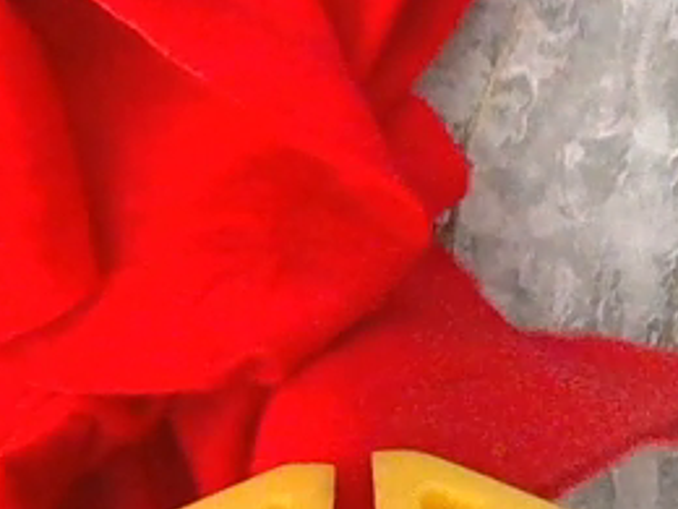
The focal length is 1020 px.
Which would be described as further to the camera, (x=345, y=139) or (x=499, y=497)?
(x=345, y=139)

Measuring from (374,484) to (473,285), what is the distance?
0.230 feet

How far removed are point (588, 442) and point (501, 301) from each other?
4.3 centimetres

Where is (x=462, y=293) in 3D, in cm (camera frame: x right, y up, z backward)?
(1.8, -0.5, -14.9)

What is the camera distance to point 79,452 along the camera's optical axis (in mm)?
147

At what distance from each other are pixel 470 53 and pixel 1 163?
79 mm

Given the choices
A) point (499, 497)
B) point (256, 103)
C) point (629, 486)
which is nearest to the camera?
point (499, 497)

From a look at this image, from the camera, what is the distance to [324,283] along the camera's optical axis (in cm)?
13.7

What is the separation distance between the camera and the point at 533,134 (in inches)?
6.55

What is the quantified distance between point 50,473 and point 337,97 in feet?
0.21

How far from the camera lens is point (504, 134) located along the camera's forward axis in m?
0.17

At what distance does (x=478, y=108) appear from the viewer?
17.0cm

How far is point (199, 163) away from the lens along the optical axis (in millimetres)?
140

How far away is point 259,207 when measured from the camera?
5.49 inches

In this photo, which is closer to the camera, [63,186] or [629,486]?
[63,186]

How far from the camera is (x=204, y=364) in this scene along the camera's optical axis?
137 millimetres

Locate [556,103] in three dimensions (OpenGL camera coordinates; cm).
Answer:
(3.6, 2.5, -16.5)
